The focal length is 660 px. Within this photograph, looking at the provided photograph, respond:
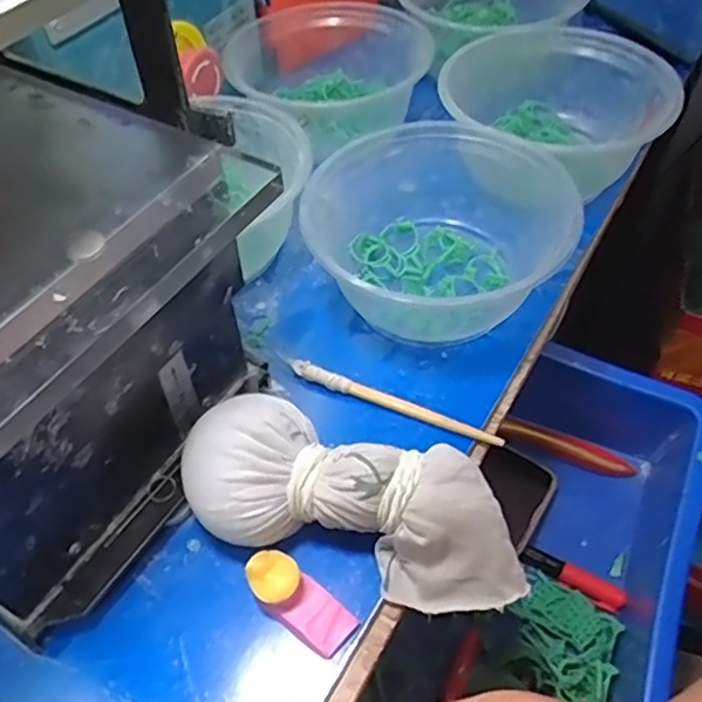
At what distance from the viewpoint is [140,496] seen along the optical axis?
284 mm

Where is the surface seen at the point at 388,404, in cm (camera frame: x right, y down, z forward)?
(1.8, 2.7, 32.7)

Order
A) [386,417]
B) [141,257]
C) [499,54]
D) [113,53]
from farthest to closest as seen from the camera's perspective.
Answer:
[499,54]
[113,53]
[386,417]
[141,257]

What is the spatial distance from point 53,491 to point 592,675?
0.32 meters

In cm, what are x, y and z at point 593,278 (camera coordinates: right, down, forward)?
(29.9, -8.9, 83.0)

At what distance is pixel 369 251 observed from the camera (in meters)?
0.38

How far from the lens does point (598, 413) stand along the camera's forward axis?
0.46 m

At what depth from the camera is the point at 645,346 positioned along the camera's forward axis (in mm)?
857

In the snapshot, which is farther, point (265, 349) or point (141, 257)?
point (265, 349)

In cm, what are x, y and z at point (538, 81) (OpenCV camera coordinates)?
(12.6, -18.1, 45.7)

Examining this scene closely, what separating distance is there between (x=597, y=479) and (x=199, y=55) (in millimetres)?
383

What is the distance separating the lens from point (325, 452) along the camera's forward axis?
27.1cm

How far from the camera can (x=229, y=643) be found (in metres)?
0.26

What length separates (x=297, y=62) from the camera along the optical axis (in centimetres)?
49.7

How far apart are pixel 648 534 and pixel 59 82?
423 mm

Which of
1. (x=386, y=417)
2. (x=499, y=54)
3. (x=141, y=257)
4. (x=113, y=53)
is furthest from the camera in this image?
(x=499, y=54)

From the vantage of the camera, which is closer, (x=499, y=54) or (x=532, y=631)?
(x=532, y=631)

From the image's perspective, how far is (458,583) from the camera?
0.885ft

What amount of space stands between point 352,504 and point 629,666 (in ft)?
0.76

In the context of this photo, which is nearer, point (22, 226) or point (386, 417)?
point (22, 226)

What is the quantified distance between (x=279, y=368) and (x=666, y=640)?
0.799ft

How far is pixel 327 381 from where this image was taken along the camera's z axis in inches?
13.17

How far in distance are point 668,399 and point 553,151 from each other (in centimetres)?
17.2
